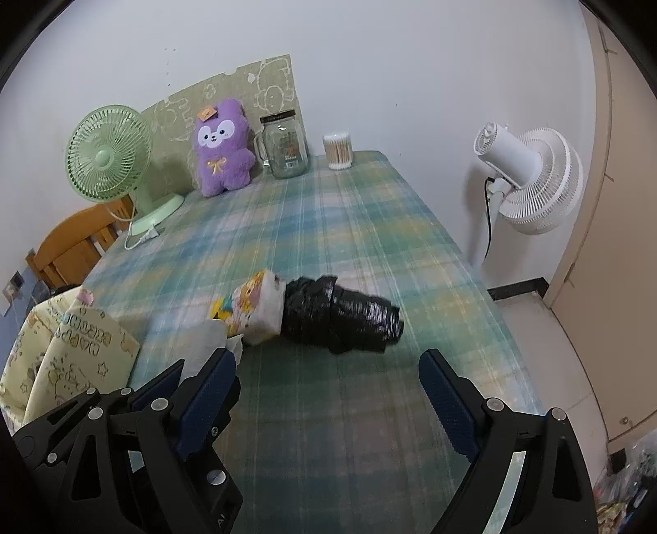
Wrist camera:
farther from camera: the black plastic bag or the white fan? Answer: The white fan is further away.
I'm curious how long the black plastic bag is. Answer: It measures roughly 0.088m.
